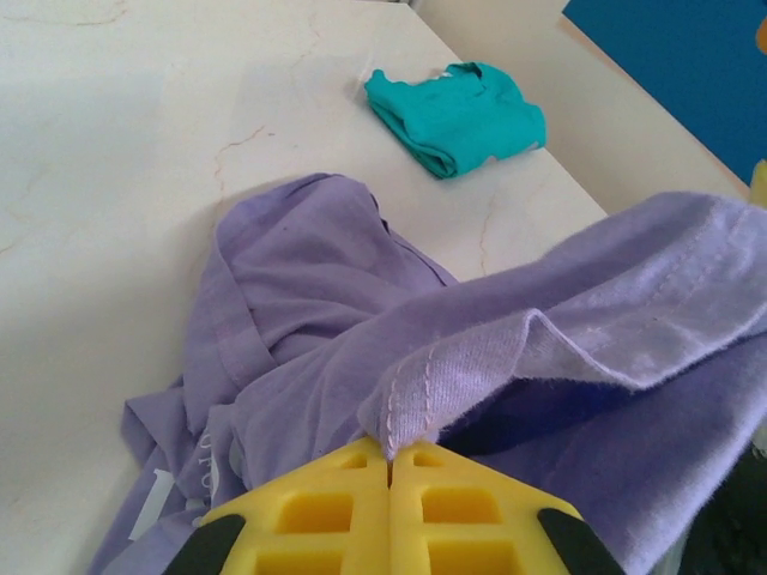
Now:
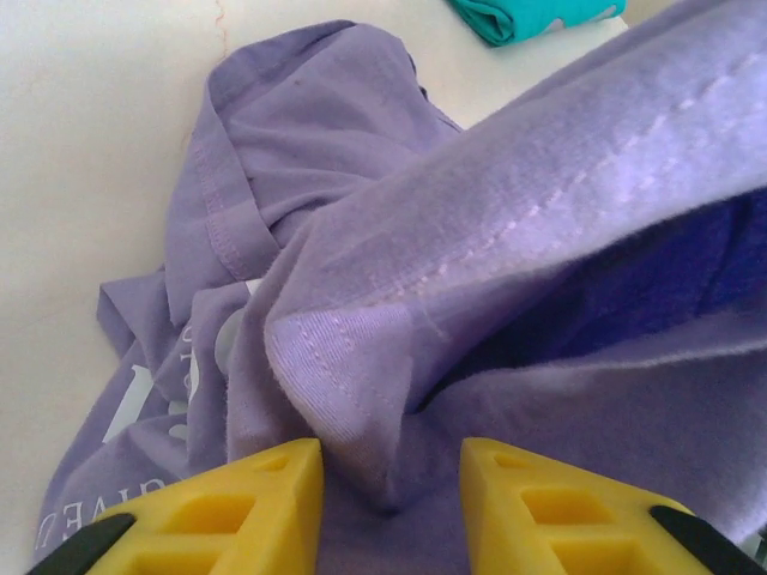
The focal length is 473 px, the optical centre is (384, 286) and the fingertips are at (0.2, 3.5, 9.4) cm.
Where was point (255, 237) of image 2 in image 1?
[259, 358]
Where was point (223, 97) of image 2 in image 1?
[225, 241]
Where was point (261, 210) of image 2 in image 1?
[262, 335]
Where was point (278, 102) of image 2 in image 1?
[270, 245]
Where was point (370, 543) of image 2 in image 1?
out of view
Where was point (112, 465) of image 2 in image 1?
[145, 555]
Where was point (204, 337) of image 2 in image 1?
[221, 444]
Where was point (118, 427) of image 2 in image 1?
[143, 524]
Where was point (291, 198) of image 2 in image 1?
[285, 324]
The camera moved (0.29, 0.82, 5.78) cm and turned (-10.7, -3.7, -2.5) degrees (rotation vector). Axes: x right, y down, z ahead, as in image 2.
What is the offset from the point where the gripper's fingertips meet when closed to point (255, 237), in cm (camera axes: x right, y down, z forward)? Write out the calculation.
Match in image 1: (259, 358)
Lens distortion: small
With the camera's turn undone = (259, 358) rotated by (10.7, 3.7, 2.5) degrees = (291, 264)
Parallax in x = 291 - 255 = 36 px
Pixels from centre = 291 - 384 = -93 px
Depth = (focal length * move right - pixels from centre * move ahead) / parallax = (473 * 0.29 - (-93) * 5.78) / 36 = (137.17 - (-537.54)) / 36 = 674.71 / 36 = 18.7 cm
Right of the camera = (x - centre x) * depth / focal length = (255 - 384) * 18.7 / 473 = -5.1 cm
Down from the camera = (y - centre y) * depth / focal length = (237 - 286) * 18.7 / 473 = -1.9 cm
Offset = (right, down, depth) - fingertips = (-5.1, -1.9, 18.7) - (0.2, 3.5, 9.4) = (-5.3, -5.4, 9.3) cm
Between the fingers? no
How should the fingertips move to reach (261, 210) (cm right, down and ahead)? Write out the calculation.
Match in image 1: (262, 335)
Lens distortion: small
With the camera's turn undone = (262, 335) rotated by (10.7, 3.7, 2.5) degrees = (294, 242)
Parallax in x = 294 - 261 = 33 px
Pixels from centre = 294 - 384 = -90 px
Depth = (focal length * move right - pixels from centre * move ahead) / parallax = (473 * 0.29 - (-90) * 5.78) / 33 = (137.17 - (-520.2)) / 33 = 657.37 / 33 = 19.9 cm
Right of the camera = (x - centre x) * depth / focal length = (261 - 384) * 19.9 / 473 = -5.2 cm
Down from the camera = (y - centre y) * depth / focal length = (210 - 286) * 19.9 / 473 = -3.2 cm
Offset = (right, down, depth) - fingertips = (-5.2, -3.2, 19.9) - (0.2, 3.5, 9.4) = (-5.4, -6.7, 10.5) cm
Between the fingers? no
